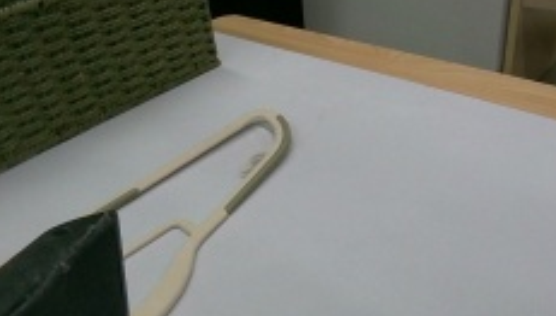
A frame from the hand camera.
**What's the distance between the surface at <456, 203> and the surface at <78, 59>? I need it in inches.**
They're about 13.4 in apart.

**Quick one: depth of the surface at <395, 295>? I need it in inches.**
Maybe 11.0 in.

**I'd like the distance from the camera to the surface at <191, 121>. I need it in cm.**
That's 48.5 cm.

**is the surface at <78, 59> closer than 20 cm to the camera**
no

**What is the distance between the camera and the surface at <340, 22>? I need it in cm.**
I'd estimate 186.3 cm.

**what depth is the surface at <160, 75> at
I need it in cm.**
Close to 53.5 cm.

